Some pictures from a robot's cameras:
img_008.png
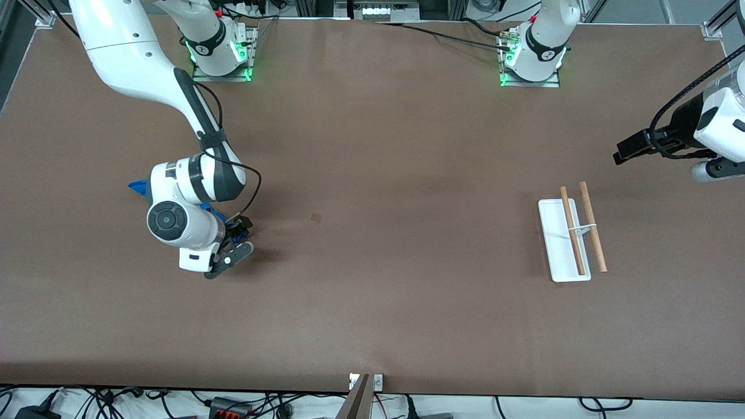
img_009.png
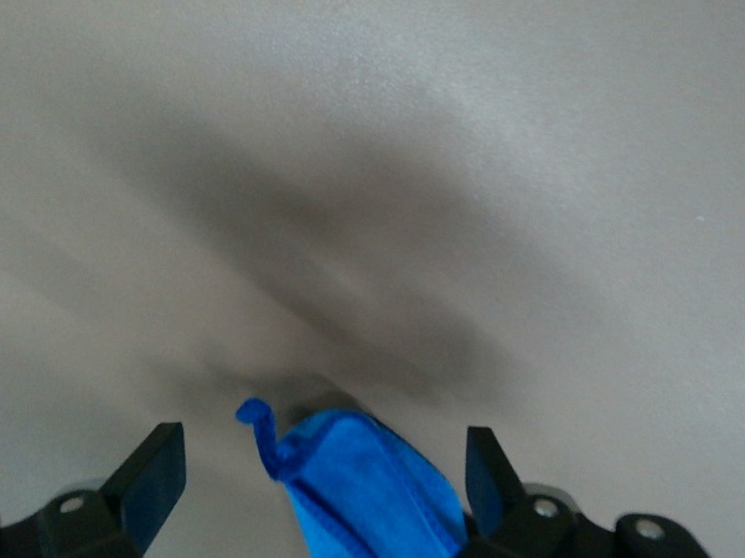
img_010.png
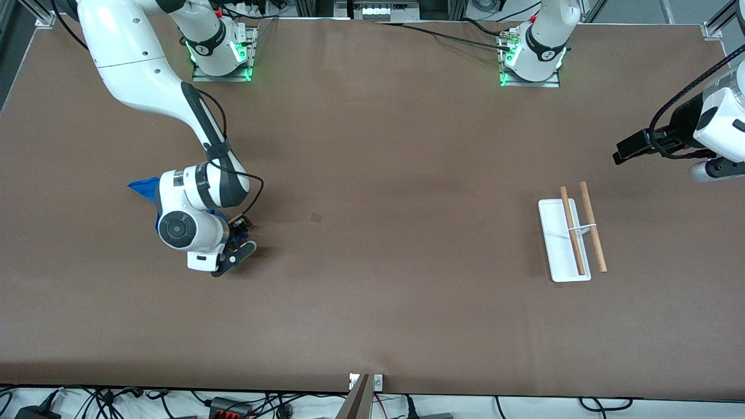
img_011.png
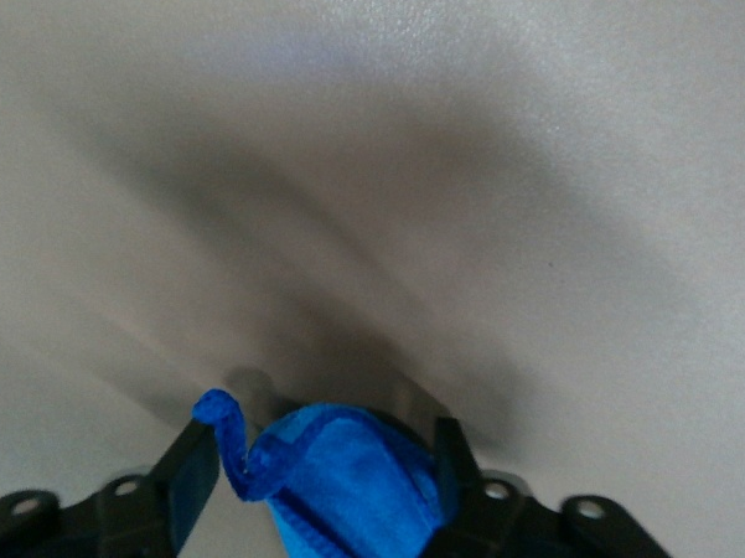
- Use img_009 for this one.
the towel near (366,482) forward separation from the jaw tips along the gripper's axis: 1.1 in.
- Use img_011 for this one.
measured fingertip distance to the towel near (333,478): 0.6 in.
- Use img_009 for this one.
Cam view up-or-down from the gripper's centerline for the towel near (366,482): Down.
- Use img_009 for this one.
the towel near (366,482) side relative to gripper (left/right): Right.
